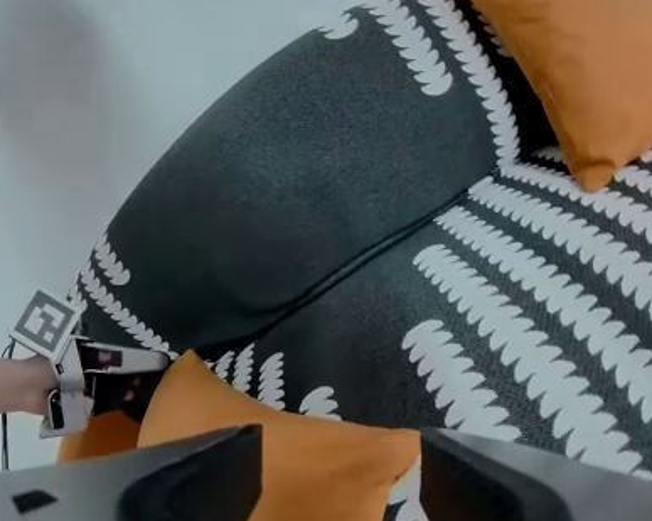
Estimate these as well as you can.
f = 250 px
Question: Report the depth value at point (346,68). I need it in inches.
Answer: 10.3 inches

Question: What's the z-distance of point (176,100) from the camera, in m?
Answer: 0.294 metres

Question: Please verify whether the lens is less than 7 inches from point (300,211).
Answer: no

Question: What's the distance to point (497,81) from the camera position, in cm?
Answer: 25.6 centimetres

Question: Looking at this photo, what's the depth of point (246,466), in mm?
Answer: 71 millimetres

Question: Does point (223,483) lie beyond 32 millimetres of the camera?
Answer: yes

